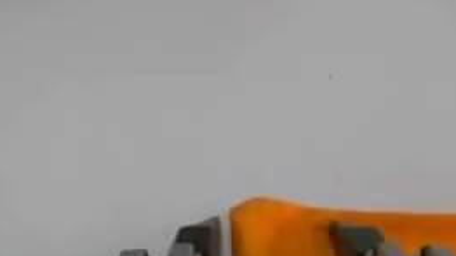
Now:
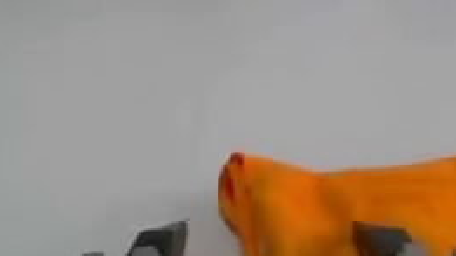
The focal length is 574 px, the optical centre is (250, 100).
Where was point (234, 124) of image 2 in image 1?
out of view
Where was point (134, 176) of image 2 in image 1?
out of view
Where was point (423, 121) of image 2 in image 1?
out of view
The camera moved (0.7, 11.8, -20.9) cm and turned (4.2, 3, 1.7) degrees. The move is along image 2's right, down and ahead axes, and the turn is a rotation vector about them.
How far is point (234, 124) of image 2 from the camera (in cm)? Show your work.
Match in image 1: out of view, so can't triangulate
Estimated depth ≈ 33.7 cm
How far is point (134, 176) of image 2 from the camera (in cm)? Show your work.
Match in image 1: out of view, so can't triangulate
Estimated depth ≈ 29.1 cm
